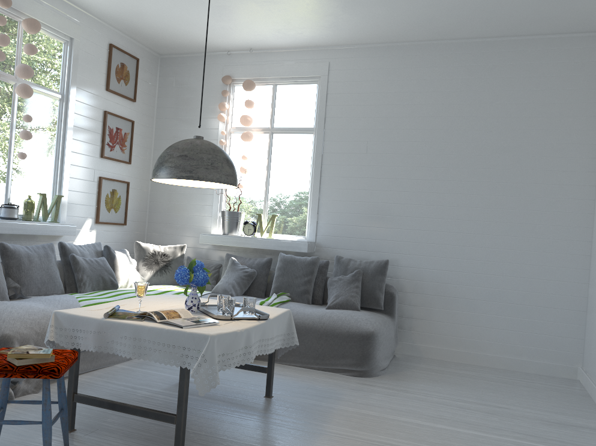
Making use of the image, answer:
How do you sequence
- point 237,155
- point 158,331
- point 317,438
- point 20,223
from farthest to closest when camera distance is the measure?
point 237,155, point 20,223, point 317,438, point 158,331

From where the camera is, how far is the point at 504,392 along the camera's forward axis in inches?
191

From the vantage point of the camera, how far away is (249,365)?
13.8ft

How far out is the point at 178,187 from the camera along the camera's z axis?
7363 mm

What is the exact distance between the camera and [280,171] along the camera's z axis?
6.94m

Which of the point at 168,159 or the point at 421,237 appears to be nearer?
the point at 168,159

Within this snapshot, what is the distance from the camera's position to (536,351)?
576 cm

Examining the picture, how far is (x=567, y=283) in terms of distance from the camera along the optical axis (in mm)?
5695

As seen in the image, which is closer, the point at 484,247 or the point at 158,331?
the point at 158,331

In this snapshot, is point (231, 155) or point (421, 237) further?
point (231, 155)

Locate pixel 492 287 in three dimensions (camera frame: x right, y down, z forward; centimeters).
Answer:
(217, 72, 594)

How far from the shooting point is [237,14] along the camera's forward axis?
593 centimetres

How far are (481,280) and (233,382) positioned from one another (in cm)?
309

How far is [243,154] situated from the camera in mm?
7132

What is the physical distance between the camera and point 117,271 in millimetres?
5896

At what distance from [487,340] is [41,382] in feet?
14.8

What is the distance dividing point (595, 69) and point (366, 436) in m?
4.64

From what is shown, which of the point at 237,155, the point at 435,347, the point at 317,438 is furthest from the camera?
the point at 237,155

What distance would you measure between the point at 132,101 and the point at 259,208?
220cm

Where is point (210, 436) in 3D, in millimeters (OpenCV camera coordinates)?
(-545, 1330, 3277)

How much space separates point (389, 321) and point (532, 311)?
1558 mm

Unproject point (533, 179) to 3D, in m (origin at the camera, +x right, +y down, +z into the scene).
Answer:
(2.58, -0.48, 5.86)

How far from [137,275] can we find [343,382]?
289 cm
